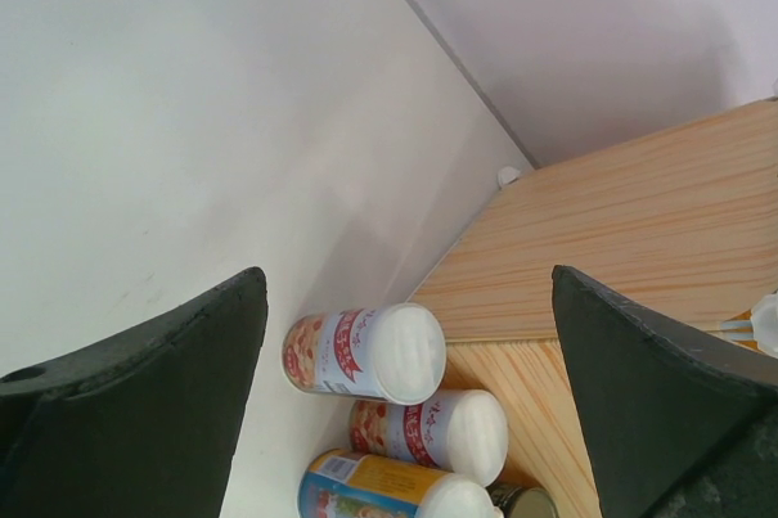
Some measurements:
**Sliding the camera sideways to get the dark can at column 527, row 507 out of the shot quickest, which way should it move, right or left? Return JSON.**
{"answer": "left"}

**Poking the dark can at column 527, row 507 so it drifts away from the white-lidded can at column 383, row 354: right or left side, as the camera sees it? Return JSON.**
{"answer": "left"}

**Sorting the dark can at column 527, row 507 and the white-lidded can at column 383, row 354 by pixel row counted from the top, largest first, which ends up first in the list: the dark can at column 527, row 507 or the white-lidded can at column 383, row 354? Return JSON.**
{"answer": "the dark can"}

